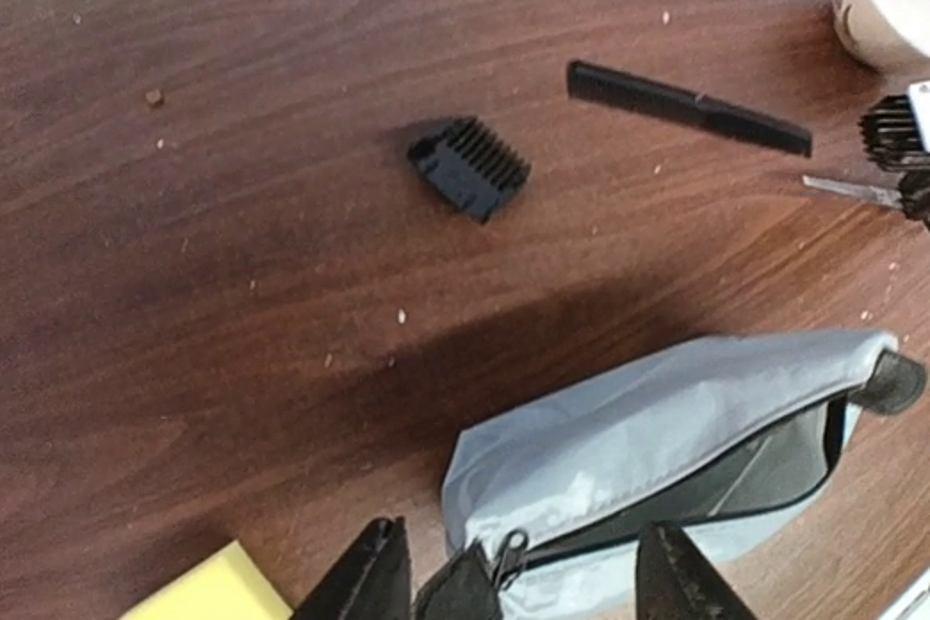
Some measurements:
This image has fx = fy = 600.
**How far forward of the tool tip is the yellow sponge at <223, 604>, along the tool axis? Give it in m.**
0.048 m

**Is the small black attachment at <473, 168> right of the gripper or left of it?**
Left

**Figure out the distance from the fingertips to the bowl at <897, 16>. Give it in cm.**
41.9 cm

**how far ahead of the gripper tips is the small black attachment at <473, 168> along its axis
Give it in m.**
0.216 m

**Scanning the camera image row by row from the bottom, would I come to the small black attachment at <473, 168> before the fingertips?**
No

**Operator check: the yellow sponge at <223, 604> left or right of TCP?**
Left

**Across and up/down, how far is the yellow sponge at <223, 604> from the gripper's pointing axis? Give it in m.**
0.119 m to the left / 0.124 m down

